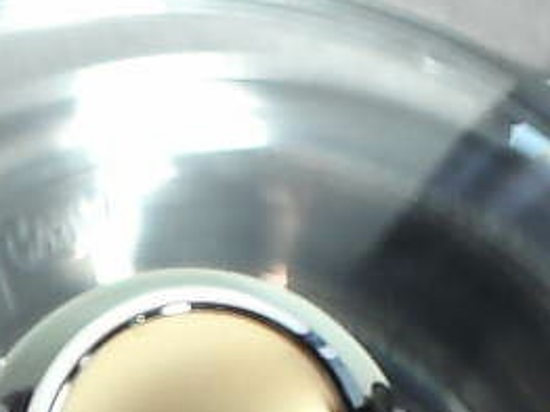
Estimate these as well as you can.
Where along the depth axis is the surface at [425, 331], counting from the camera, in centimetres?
around 19.4 centimetres

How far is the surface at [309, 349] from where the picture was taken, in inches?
around 4.6 inches

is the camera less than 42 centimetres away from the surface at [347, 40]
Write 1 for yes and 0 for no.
1

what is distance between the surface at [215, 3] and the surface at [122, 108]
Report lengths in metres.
around 0.028 metres

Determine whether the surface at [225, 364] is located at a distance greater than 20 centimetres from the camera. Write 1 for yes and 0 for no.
0

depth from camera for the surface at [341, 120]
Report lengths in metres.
around 0.192 metres

